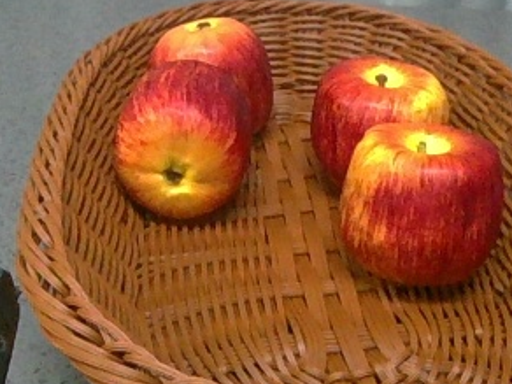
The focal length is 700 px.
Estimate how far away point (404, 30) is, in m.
0.434
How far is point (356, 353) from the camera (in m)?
0.271
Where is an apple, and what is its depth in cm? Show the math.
Pixel: (421, 202)
Edge pixels: (341, 204), (502, 204)
Size in pixels = 502 − 341 = 161 px
Real size ≈ 6.4 cm
Distance from the camera = focal length × real size / size in pixels = 700 × 6.4 / 161 = 27.8 cm
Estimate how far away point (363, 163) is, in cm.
28.7
